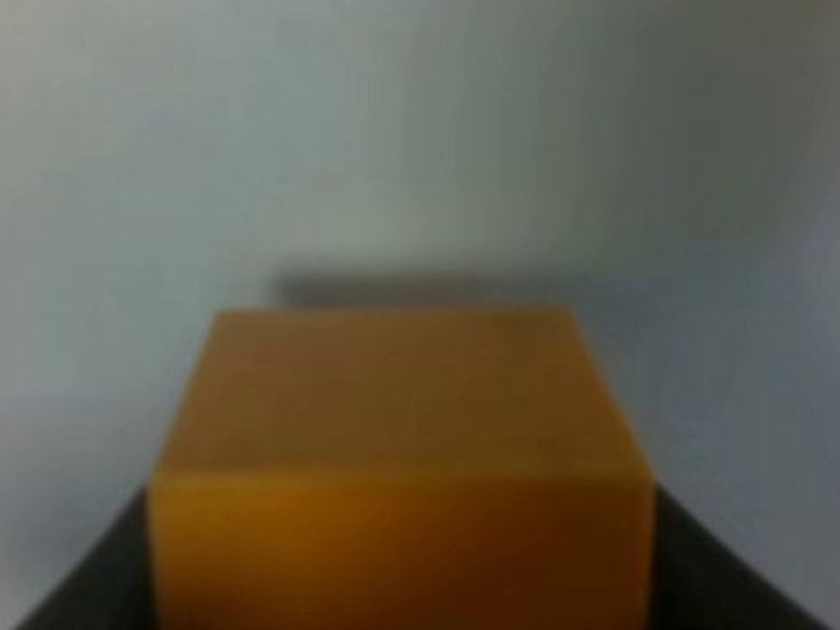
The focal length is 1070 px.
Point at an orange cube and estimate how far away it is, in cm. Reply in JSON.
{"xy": [400, 478], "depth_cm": 9.9}
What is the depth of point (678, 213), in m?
0.14
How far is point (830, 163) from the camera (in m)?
0.14
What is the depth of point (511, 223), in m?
0.14
